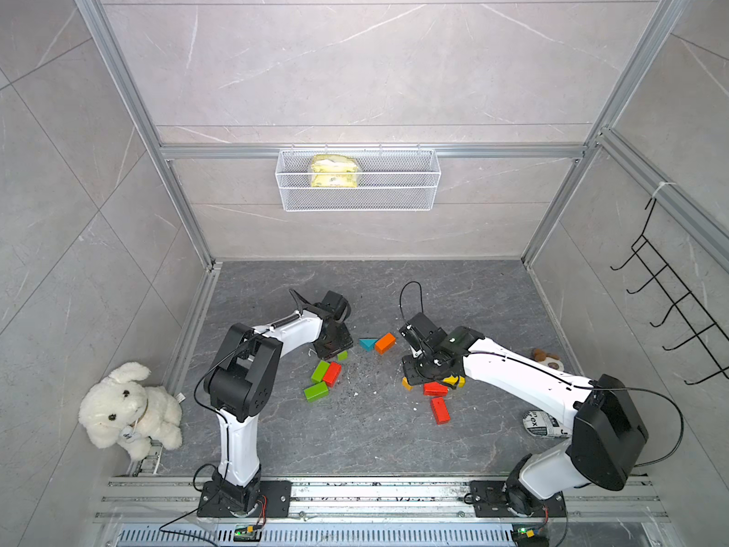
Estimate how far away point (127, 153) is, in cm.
83.3
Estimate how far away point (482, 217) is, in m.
1.13
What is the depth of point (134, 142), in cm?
86.3
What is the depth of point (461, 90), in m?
0.82
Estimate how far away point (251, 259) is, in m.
1.26
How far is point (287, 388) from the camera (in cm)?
92.2
